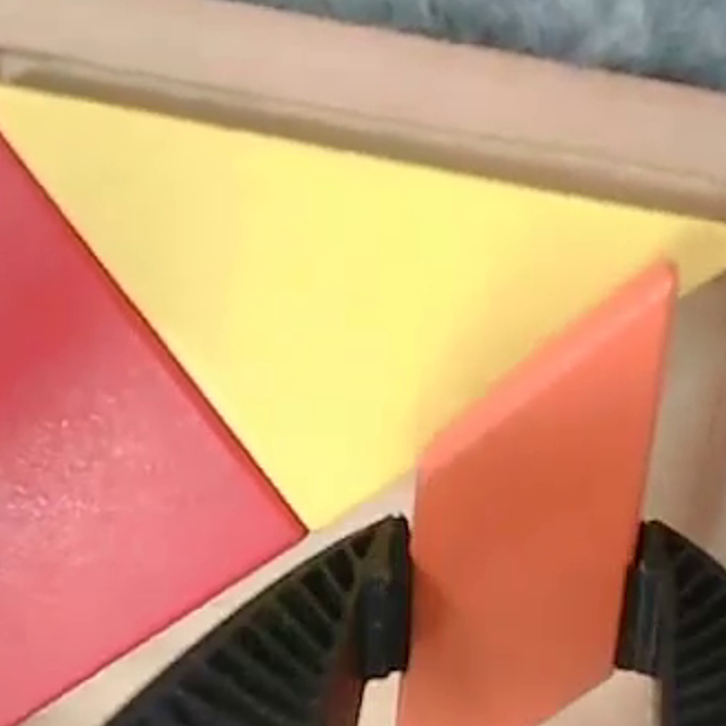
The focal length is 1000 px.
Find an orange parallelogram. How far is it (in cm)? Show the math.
Pixel: (530, 530)
Edge pixels: (412, 520), (632, 554)
Apparent size = √((632 − 412)² + (554 − 520)²) = 223 px
Actual size ≈ 2.6 cm
Distance from the camera = focal length × actual size / apparent size = 1000 × 2.6 / 223 = 11.7 cm
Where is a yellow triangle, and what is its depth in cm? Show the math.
Pixel: (329, 263)
Edge pixels: (298, 512), (367, 155)
Apparent size = √((367 − 298)² + (512 − 155)²) = 364 px
Actual size ≈ 4.9 cm
Distance from the camera = focal length × actual size / apparent size = 1000 × 4.9 / 364 = 13.5 cm
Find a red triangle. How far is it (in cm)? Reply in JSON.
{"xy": [56, 442], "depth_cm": 13.8}
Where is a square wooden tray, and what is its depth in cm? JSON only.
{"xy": [356, 60], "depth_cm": 12.1}
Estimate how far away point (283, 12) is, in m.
0.12
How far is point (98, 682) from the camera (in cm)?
15.4
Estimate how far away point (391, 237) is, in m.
0.13
